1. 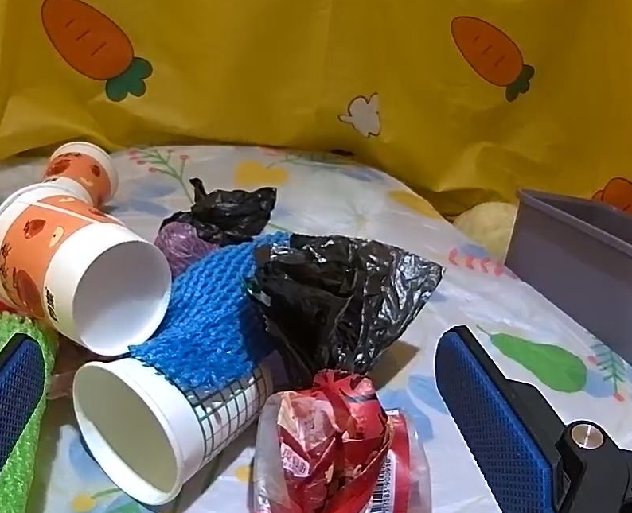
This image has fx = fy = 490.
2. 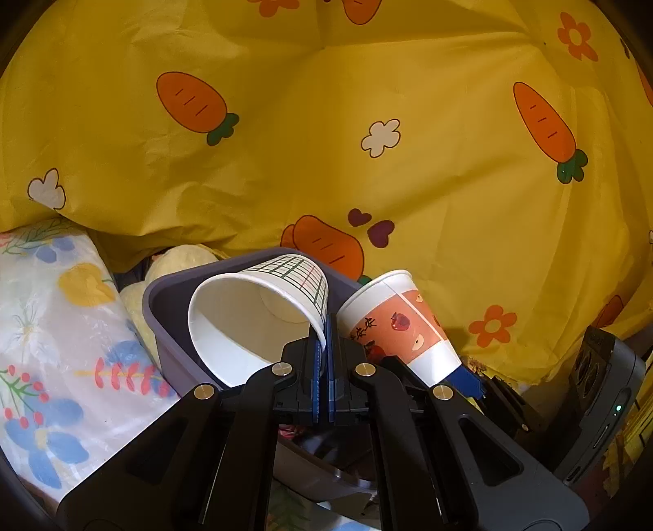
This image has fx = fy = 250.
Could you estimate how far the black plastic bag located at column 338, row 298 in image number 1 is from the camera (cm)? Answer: 22 centimetres
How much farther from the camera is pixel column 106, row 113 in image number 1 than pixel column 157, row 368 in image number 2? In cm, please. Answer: 38 centimetres
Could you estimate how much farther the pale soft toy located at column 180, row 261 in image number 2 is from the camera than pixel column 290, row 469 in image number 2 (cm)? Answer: 19 centimetres
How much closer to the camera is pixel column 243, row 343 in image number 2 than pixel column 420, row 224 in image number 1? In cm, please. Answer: 38 centimetres
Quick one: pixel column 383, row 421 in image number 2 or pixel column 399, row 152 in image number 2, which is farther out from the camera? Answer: Pixel column 399, row 152 in image number 2
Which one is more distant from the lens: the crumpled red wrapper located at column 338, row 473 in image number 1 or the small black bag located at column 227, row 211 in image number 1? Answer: The small black bag
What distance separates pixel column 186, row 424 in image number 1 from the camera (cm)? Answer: 18 centimetres
